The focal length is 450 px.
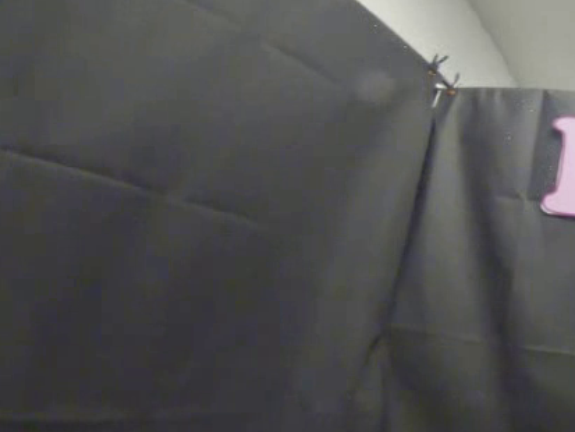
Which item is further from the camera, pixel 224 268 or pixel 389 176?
pixel 389 176

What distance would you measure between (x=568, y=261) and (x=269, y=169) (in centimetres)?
71.9

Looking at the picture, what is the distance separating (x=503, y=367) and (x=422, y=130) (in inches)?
31.23

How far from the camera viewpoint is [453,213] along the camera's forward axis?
3.591ft

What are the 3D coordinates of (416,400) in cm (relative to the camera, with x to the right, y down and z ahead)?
(29.6, 51.2, 96.8)

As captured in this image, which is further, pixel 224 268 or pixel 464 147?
pixel 464 147

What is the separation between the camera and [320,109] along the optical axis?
3.263ft

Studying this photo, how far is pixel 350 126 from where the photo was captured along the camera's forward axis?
3.460 ft

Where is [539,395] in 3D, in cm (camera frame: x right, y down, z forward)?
(54.2, 45.2, 79.1)

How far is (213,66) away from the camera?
817mm

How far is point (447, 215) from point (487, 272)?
0.674ft

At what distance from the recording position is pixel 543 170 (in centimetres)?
101.8

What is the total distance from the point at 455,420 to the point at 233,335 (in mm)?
590

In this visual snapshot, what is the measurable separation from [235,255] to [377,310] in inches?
17.01

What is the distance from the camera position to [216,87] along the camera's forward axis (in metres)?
0.823

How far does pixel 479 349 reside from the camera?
921 millimetres

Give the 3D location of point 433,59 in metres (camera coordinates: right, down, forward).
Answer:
(0.416, -0.607, 1.363)

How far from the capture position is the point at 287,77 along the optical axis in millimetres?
934

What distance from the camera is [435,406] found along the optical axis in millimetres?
940

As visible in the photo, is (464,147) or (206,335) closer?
(206,335)

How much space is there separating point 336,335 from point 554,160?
0.753m
